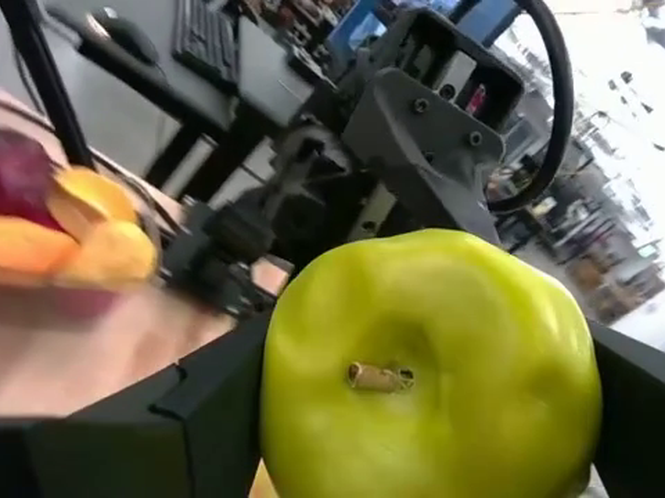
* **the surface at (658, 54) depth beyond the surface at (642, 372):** 4.020 meters.
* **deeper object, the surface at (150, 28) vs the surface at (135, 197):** The surface at (150, 28).
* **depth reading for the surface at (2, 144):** 0.451 meters.
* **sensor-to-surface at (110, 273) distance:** 0.464 meters.
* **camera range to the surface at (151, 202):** 0.749 meters.
